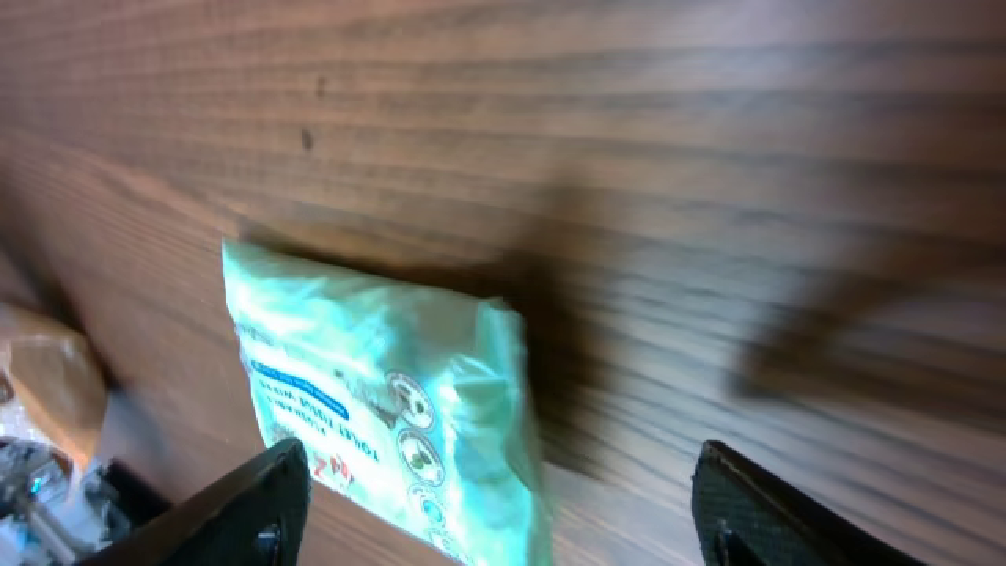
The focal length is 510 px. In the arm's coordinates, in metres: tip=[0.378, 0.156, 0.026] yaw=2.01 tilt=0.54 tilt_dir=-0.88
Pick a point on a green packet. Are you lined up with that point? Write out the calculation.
Green packet: at (382, 359)
Where the gripper would land: (574, 360)
Offset right in the image ~ -0.038 m
Offset up in the image ~ 0.002 m
Image right, in the arm's axes = (cos(yaw), sin(yaw)) = (cos(2.01), sin(2.01)) = (-0.425, 0.905)
Image up, in the arm's axes = (-sin(yaw), cos(yaw)) = (-0.905, -0.425)
Move = offset right * image right + offset up * image up = -0.038 * (-0.425, 0.905) + 0.002 * (-0.905, -0.425) = (0.014, -0.035) m
Goal = tip + move = (0.378, 0.156) + (0.014, -0.035) = (0.392, 0.121) m
Distance to move = sqrt(0.014**2 + (-0.035)**2) = 0.038 m
Lined up (within 0.02 m)? 0.038 >= 0.02, so no
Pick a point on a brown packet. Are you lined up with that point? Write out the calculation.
Brown packet: at (51, 374)
Where the gripper would land: (574, 360)
Offset right in the image ~ -0.345 m
Offset up in the image ~ -0.146 m
Image right, in the arm's axes = (cos(yaw), sin(yaw)) = (cos(2.01), sin(2.01)) = (-0.425, 0.905)
Image up, in the arm's axes = (-sin(yaw), cos(yaw)) = (-0.905, -0.425)
Move = offset right * image right + offset up * image up = -0.345 * (-0.425, 0.905) + (-0.146) * (-0.905, -0.425) = (0.279, -0.250) m
Goal = tip + move = (0.378, 0.156) + (0.279, -0.250) = (0.657, -0.094) m
Distance to move = sqrt(0.279**2 + (-0.250)**2) = 0.375 m
Lined up (within 0.02 m)? 0.375 >= 0.02, so no
